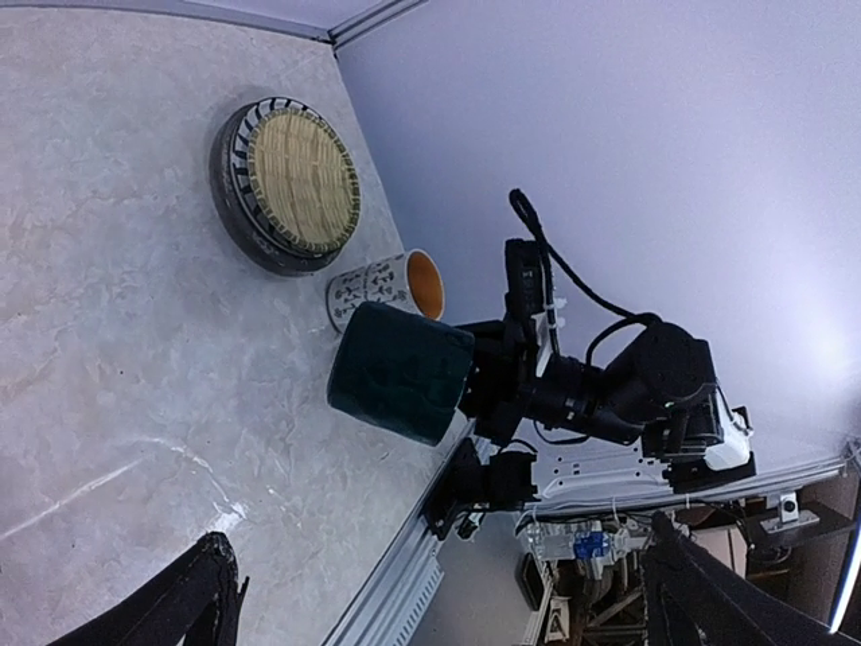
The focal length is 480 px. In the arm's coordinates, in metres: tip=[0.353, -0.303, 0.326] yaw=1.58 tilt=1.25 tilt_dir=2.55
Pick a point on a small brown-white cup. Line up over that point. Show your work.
Small brown-white cup: at (405, 281)
Going straight down, the gripper lands at: (47, 504)
Gap right in the picture ≈ 0.275 m
Gap up in the picture ≈ 0.266 m
Picture right, in the arm's axes = (cos(yaw), sin(yaw)) = (cos(1.58), sin(1.58)) = (-0.009, 1.000)
Picture up, in the arm's axes = (-sin(yaw), cos(yaw)) = (-1.000, -0.009)
Move = gap right * picture right + gap up * picture up = 0.275 * (-0.009, 1.000) + 0.266 * (-1.000, -0.009) = (-0.268, 0.273) m
Target = tip + move = (0.353, -0.303) + (-0.268, 0.273) = (0.085, -0.030) m
Length of the move = sqrt((-0.268)^2 + 0.273^2) = 0.383 m
Lined up before the move (within 0.02 m)? 0.383 >= 0.02, so no
